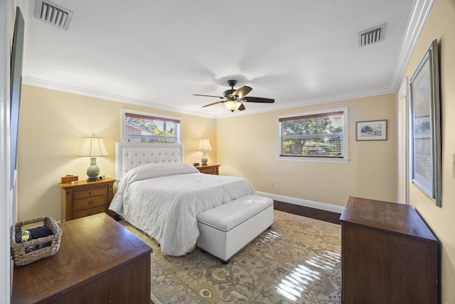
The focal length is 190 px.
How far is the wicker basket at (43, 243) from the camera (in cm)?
94.8
